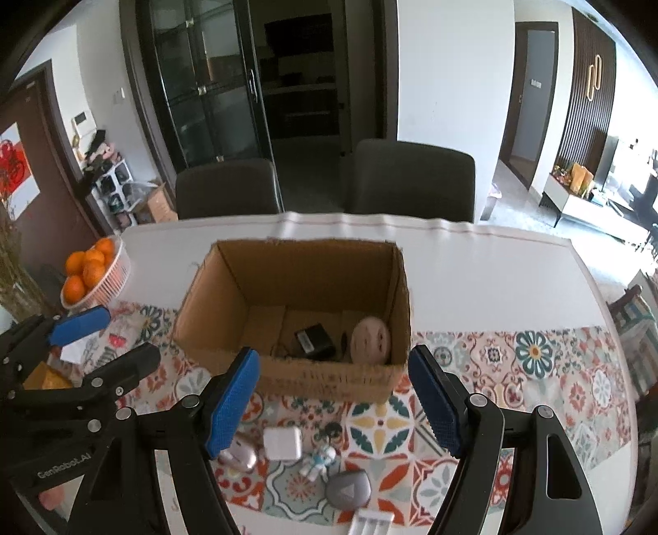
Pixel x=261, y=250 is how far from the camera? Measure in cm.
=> 30.9cm
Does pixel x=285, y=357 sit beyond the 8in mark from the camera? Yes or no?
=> Yes
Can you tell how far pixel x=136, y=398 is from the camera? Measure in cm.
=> 30.8cm
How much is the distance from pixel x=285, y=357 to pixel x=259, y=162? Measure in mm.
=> 497mm
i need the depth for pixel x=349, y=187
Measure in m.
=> 0.723m
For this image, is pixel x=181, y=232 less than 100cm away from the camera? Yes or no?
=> Yes
